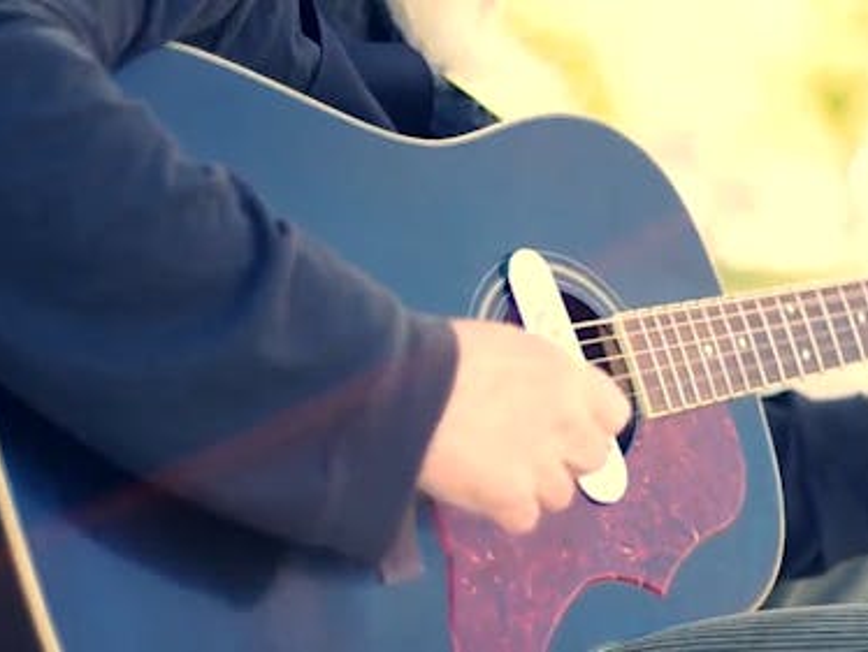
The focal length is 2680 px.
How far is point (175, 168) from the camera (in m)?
1.198
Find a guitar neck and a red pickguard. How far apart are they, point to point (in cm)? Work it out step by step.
Guitar neck: pixel (792, 330), depth ≈ 160.4 cm
Red pickguard: pixel (595, 537), depth ≈ 144.8 cm
Gap in the image plane ≈ 16.8 cm
Depth gap = 160.4 - 144.8 = 15.6 cm
Total distance = √(gap in the image plane² + depth gap²) = √(16.8² + 15.6²) = 22.9 cm
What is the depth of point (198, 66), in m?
1.323
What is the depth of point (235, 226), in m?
1.200
